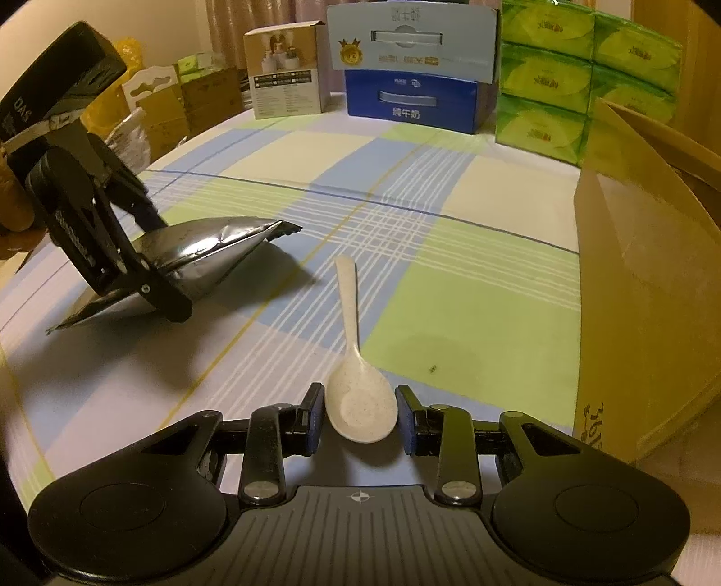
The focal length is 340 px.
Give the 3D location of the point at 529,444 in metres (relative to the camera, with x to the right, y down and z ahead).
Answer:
(0.041, 0.032, 0.070)

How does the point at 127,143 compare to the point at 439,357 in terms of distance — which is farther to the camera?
the point at 127,143

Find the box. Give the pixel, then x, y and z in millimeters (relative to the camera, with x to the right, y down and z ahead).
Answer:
(649, 289), at (118, -9, 100)

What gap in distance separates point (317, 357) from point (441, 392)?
2.83 inches

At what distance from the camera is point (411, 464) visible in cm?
14.4

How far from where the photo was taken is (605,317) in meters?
0.15

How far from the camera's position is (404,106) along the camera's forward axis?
46.2 centimetres

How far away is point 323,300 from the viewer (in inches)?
8.73

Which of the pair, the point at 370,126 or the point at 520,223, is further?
the point at 370,126

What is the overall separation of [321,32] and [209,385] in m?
0.59

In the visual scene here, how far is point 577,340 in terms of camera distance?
188 mm

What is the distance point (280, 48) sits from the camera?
437mm

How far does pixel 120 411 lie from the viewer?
0.530 ft

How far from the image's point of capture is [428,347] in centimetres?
19.2

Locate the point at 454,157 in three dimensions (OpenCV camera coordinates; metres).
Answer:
(0.118, -0.194, 0.382)

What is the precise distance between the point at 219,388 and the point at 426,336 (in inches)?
4.88

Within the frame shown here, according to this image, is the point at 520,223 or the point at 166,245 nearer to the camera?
the point at 166,245

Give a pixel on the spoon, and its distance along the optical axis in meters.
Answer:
[358,383], 0.144 meters

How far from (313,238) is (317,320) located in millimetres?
92
